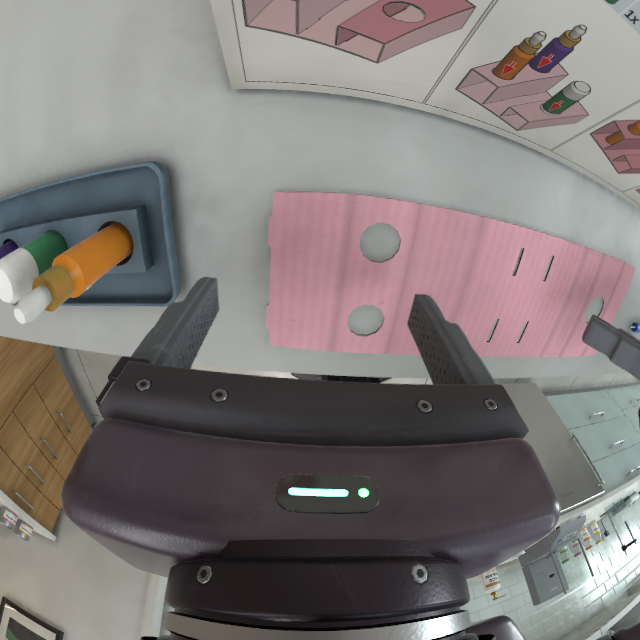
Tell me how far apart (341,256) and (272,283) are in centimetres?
5.0

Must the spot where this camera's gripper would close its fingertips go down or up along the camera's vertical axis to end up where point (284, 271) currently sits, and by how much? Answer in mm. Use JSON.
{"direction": "up", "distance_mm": 22}

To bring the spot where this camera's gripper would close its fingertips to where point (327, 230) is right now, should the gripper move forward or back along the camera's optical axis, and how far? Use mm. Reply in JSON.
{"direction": "forward", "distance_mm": 26}

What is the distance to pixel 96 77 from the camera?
0.120 meters

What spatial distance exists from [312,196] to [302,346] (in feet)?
0.368

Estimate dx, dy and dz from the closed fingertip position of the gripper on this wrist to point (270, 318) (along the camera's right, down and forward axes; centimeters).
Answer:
(-3.4, 0.9, 5.8)

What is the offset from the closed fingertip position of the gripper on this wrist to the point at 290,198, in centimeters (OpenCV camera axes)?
(-1.6, -6.4, 1.4)

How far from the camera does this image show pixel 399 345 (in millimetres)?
240

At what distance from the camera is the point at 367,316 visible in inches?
8.92

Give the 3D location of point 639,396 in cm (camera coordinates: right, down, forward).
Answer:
(260.3, 62.3, 148.9)

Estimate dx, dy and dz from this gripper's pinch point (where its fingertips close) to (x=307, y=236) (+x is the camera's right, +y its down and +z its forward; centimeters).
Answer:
(-0.6, -4.3, 2.7)

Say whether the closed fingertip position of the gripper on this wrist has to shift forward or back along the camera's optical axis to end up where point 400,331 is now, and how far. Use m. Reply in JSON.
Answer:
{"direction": "forward", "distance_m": 0.069}

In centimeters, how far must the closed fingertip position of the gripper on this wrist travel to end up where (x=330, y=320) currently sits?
6.3

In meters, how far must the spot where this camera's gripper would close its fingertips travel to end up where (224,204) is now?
0.086

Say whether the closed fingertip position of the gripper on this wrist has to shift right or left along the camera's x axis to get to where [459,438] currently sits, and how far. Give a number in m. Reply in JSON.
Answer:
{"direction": "right", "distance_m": 0.035}

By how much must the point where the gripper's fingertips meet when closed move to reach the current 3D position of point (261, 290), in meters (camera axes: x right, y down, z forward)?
(-0.039, -0.010, 0.048)

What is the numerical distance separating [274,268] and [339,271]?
43 millimetres

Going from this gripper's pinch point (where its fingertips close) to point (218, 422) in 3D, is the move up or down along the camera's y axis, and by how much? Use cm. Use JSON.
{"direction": "down", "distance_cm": 3.2}

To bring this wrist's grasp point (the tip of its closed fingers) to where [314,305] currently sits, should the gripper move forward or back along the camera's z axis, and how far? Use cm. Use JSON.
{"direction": "forward", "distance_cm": 5.4}

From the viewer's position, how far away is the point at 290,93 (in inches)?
5.70
